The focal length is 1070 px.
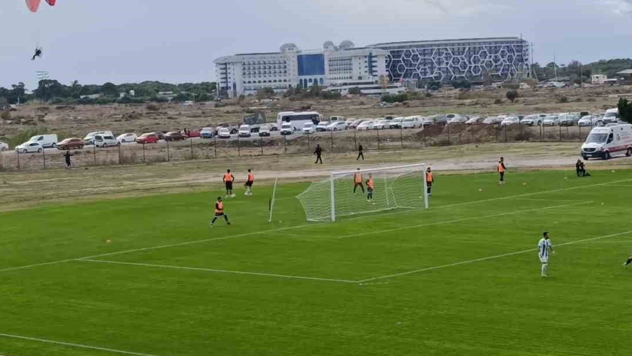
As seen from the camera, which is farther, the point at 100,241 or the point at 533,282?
the point at 100,241

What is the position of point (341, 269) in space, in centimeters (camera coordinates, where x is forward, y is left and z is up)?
(3599, -87, -306)

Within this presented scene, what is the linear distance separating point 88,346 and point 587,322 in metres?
12.4

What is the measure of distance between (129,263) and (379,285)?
10.4 m

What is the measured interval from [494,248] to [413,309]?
10.7 metres

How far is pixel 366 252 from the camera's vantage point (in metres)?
39.3

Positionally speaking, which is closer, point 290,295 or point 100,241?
point 290,295

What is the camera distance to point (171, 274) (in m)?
36.1

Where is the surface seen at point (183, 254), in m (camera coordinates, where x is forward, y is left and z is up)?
(40.19, 4.97, -2.88)

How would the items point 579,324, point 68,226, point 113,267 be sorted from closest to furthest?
point 579,324 < point 113,267 < point 68,226

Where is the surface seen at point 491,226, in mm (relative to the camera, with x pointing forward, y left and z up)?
(44777, -7296, -1997)

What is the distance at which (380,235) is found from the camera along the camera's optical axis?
1724 inches

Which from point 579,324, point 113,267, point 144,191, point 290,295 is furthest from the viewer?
point 144,191

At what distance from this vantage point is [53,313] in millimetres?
30379

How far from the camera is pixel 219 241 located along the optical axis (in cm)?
4325

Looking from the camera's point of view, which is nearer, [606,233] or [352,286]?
[352,286]

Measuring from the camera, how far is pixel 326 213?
51.0 m

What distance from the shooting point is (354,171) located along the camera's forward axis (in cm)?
5318

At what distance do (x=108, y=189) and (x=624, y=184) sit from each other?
105ft

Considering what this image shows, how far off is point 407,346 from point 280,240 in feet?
60.5

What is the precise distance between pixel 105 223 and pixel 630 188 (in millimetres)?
27775

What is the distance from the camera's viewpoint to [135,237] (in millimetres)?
45226

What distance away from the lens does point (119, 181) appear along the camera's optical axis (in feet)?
247
